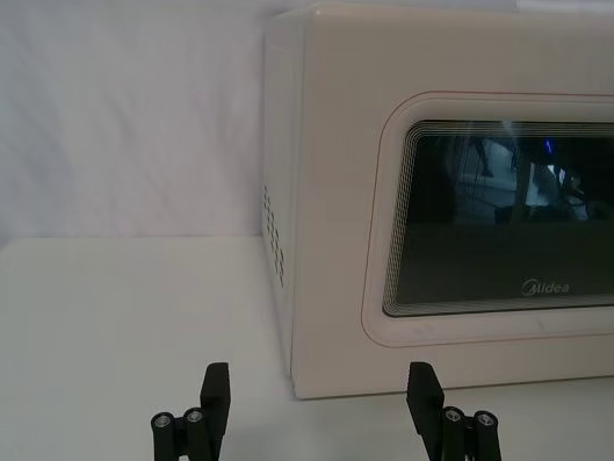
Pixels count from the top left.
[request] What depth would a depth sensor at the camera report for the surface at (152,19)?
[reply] The surface at (152,19) sits about 44.9 cm away.
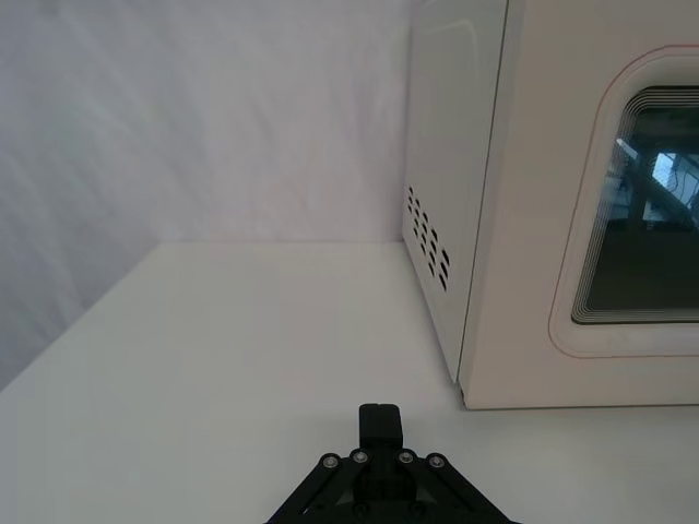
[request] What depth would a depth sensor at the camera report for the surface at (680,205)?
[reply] The surface at (680,205) sits about 20.8 cm away.
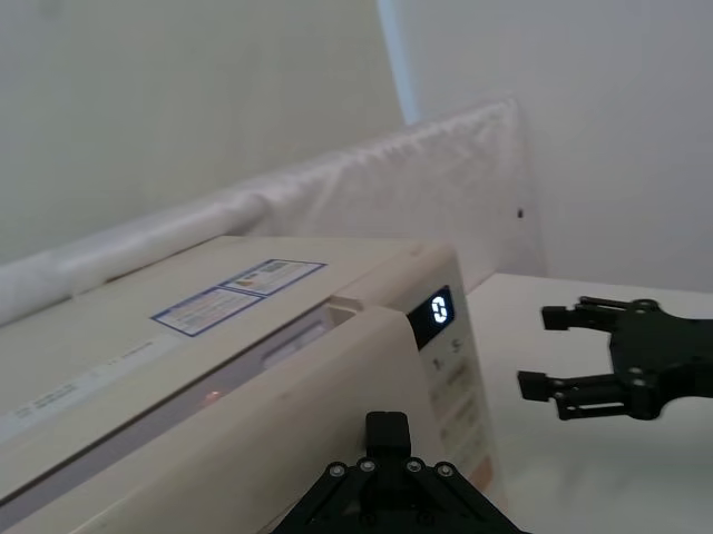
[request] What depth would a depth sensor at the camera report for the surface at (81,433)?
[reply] The surface at (81,433) sits about 15.4 cm away.
